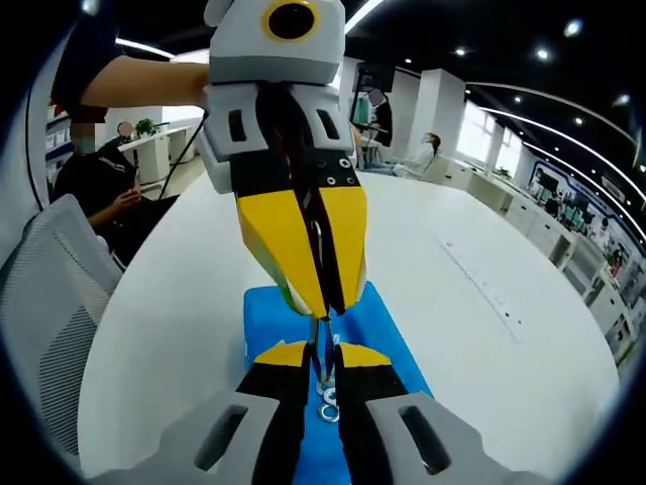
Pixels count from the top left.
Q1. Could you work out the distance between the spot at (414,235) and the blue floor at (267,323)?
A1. about 0.339 m

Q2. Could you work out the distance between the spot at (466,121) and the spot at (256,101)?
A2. about 5.401 m

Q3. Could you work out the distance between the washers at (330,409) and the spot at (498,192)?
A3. about 3.379 m

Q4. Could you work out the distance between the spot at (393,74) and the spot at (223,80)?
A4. about 1.877 m

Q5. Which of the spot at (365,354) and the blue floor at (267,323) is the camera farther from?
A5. the blue floor at (267,323)

